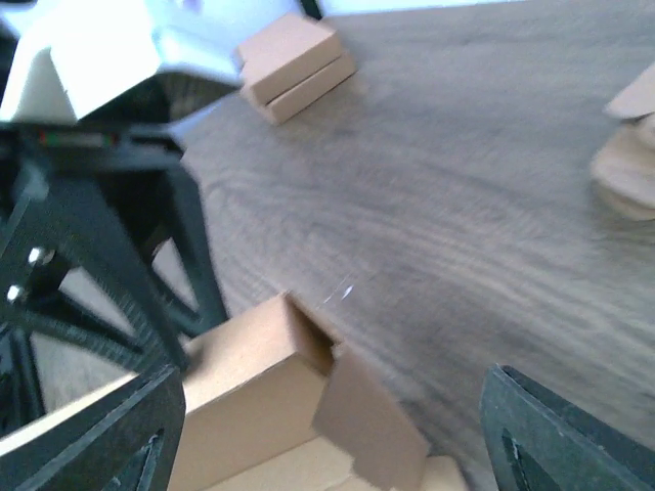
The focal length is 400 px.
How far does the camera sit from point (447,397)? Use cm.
23.5 cm
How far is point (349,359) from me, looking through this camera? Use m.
0.151 m
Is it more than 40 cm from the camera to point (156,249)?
No
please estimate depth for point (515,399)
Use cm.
7.7 cm
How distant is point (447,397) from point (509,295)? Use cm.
7.8 cm
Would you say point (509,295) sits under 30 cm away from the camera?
Yes
